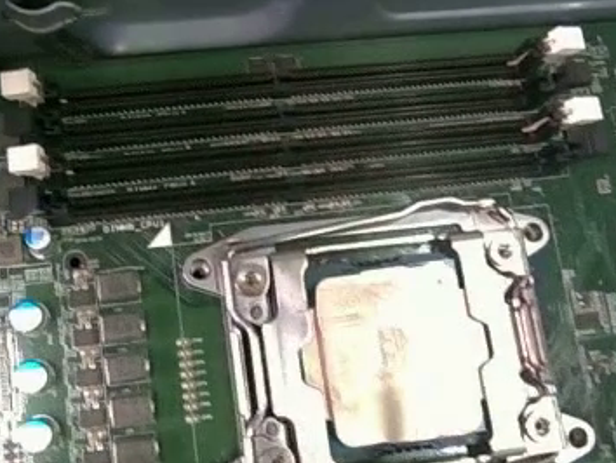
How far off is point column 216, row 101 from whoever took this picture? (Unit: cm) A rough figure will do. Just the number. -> 19
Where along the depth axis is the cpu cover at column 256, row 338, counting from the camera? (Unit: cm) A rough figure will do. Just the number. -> 18
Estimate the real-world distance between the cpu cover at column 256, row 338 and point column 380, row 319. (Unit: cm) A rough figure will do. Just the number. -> 3
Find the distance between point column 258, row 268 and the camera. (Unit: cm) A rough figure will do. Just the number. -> 18
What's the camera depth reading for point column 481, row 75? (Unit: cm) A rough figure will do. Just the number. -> 21
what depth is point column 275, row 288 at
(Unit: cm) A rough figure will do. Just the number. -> 18
